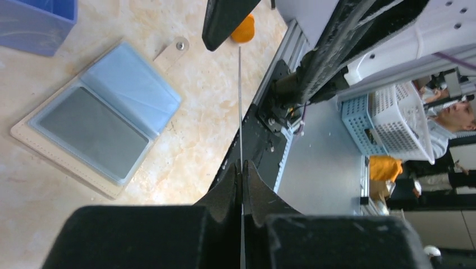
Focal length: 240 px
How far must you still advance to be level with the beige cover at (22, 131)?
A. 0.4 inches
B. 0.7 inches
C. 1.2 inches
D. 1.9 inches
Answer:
D. 1.9 inches
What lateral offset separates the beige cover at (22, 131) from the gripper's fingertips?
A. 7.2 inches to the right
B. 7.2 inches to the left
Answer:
B. 7.2 inches to the left
